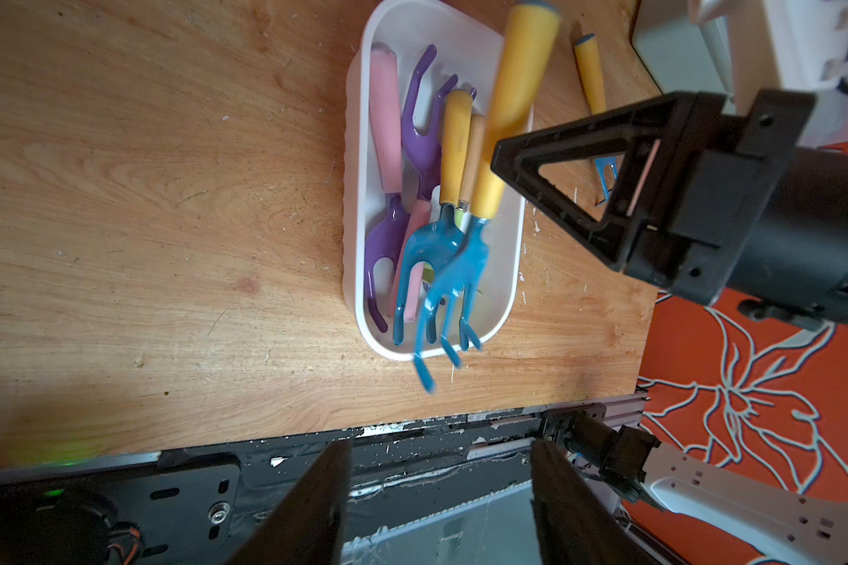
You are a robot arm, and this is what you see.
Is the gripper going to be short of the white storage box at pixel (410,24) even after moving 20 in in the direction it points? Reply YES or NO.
NO

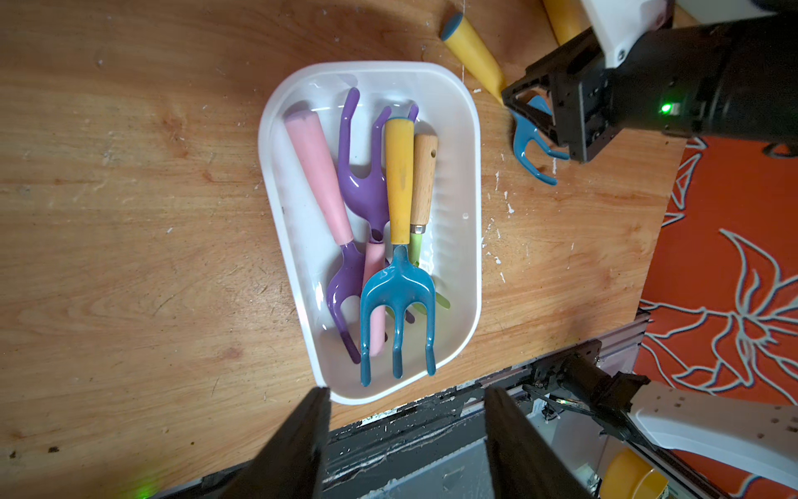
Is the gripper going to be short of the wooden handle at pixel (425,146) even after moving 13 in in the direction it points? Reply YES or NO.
NO

